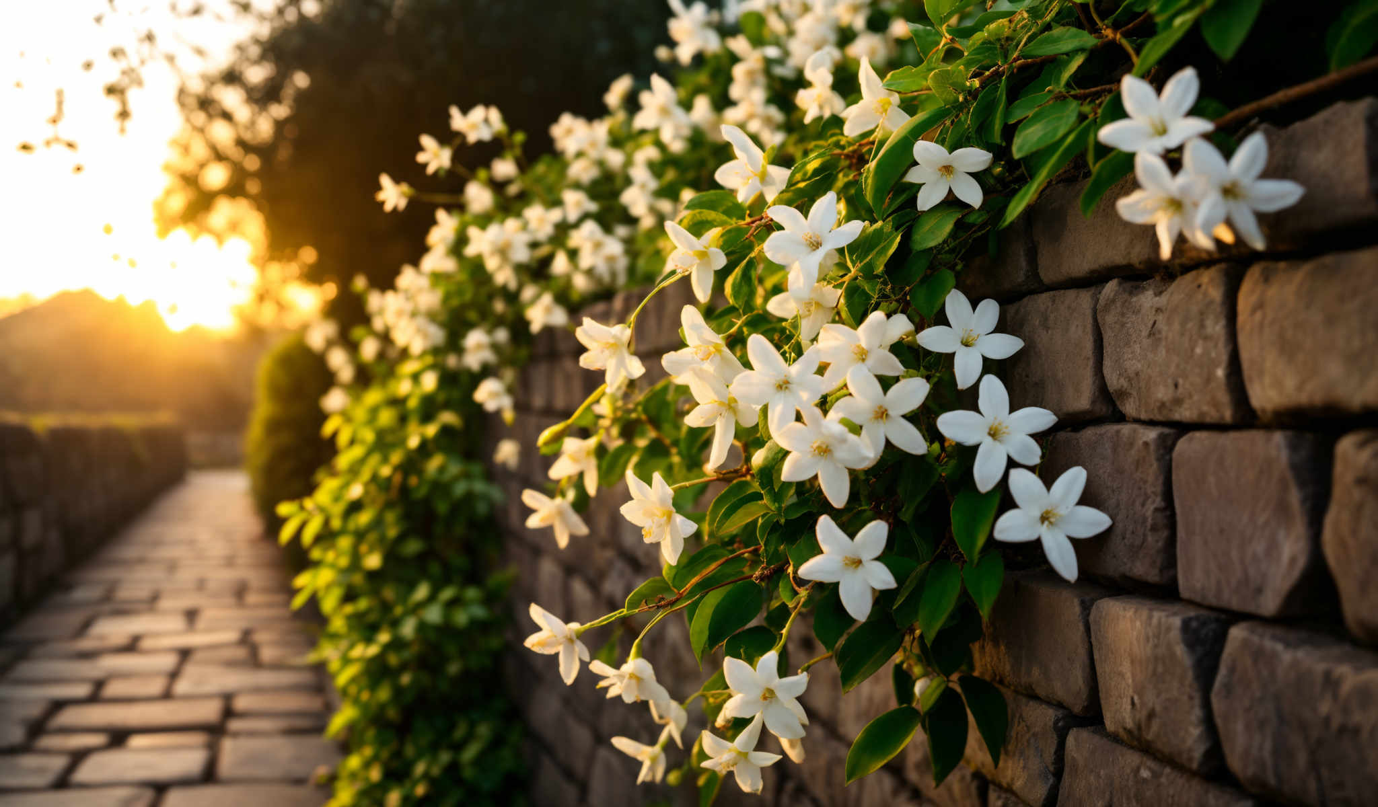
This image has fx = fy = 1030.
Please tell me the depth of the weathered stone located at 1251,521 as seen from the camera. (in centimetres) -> It's 36.5 centimetres away.
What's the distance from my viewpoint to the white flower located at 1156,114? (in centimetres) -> Looks like 34.9 centimetres.
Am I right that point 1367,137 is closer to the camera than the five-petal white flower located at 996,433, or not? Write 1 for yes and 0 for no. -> 1
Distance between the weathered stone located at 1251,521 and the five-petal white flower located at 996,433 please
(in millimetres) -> Roughly 97 millimetres in a straight line.
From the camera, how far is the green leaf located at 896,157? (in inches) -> 17.7 inches or so.
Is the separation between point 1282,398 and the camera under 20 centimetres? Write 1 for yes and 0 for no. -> 0
